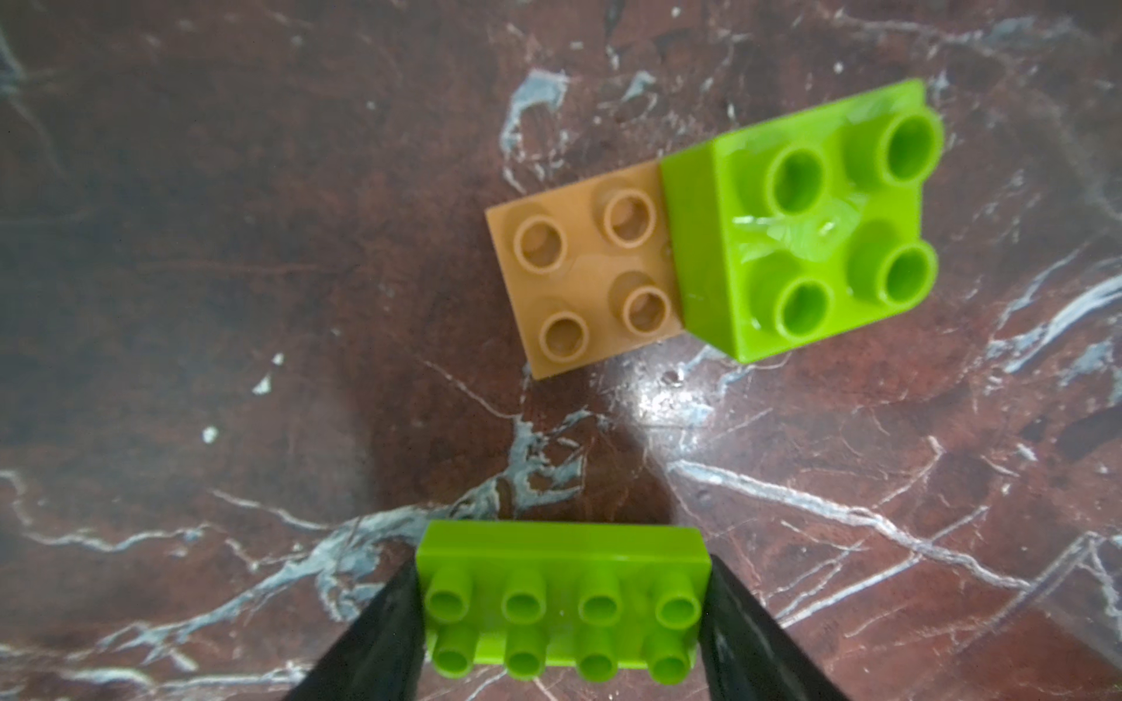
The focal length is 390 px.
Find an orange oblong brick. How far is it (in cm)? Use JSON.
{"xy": [582, 239], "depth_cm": 7.1}
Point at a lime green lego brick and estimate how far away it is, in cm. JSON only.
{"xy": [804, 256], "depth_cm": 5.8}
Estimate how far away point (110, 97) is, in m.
0.065
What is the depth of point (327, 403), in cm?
8.4
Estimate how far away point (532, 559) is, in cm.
8.4
